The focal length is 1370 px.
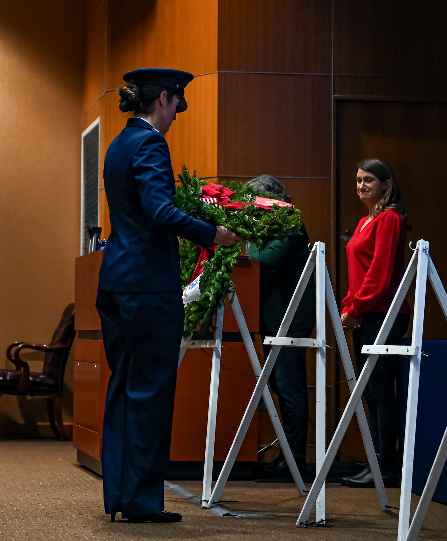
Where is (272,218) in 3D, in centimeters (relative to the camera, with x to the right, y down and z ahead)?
(18, -19, 508)

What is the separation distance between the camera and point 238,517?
5.09m

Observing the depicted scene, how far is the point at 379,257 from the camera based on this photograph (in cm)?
642

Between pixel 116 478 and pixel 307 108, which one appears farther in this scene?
pixel 307 108

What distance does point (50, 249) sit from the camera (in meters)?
11.2

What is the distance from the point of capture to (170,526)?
468 centimetres

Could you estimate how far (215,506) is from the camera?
5.39 m

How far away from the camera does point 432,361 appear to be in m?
5.67

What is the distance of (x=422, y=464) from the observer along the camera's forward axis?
586cm

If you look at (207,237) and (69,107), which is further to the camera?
(69,107)

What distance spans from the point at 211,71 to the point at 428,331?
2124 mm

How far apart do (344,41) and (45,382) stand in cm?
347

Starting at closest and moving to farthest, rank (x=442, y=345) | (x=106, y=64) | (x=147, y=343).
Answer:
(x=147, y=343) → (x=442, y=345) → (x=106, y=64)

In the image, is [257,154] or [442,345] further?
[257,154]

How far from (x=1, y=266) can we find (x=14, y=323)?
1.55 feet

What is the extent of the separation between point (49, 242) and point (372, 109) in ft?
11.8

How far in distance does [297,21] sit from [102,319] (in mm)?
4175

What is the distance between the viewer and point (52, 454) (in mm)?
8812

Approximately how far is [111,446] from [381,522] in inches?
41.3

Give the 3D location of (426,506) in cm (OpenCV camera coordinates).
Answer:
(59, 69, 400)

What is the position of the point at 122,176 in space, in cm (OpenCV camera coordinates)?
(-35, -32, 471)

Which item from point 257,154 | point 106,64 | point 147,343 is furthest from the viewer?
point 106,64

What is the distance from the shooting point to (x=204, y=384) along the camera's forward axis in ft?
22.8
